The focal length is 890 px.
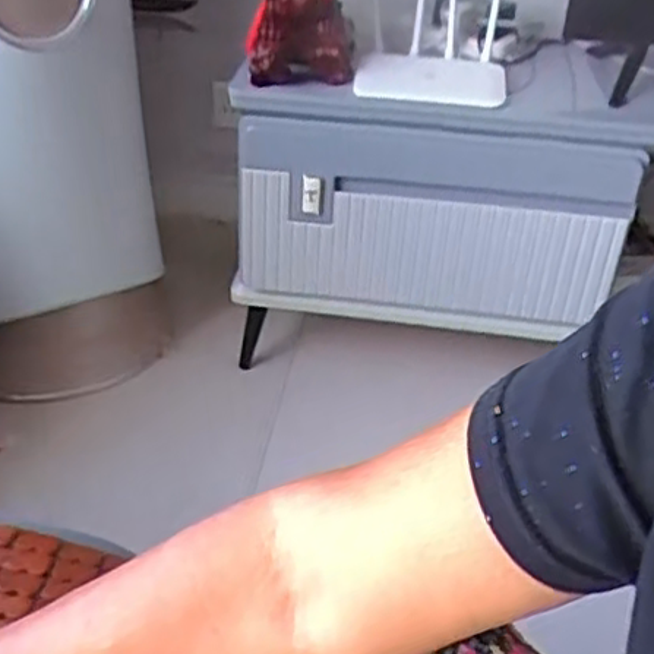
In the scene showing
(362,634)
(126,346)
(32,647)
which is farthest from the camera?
(126,346)

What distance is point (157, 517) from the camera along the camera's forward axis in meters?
1.483

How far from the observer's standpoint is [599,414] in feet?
1.020

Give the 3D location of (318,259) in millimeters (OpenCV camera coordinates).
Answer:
(-13, -98, 1301)

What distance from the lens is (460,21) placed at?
124.6 cm

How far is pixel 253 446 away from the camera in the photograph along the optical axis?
1.541 m

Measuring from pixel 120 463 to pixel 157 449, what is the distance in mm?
64

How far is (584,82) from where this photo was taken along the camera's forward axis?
54.93 inches

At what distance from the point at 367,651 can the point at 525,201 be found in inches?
37.26

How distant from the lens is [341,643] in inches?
14.22

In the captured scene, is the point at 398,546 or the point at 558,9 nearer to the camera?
the point at 398,546

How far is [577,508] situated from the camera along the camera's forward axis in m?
0.314

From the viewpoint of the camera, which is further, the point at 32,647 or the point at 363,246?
the point at 363,246

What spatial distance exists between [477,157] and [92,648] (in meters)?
0.982

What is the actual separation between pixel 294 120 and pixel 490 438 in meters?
0.908

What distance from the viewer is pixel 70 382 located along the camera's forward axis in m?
1.389

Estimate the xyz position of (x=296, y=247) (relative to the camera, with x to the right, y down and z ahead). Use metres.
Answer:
(-0.045, -0.115, 1.294)

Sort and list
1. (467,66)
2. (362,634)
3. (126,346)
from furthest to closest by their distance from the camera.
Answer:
(126,346) → (467,66) → (362,634)

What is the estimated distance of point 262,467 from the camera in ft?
5.089

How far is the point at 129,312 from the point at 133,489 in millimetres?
297

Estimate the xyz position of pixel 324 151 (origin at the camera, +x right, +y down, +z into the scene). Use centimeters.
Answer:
(-0.5, -23.5, 119.7)

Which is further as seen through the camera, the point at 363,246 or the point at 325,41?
the point at 363,246

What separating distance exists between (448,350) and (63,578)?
3.664ft
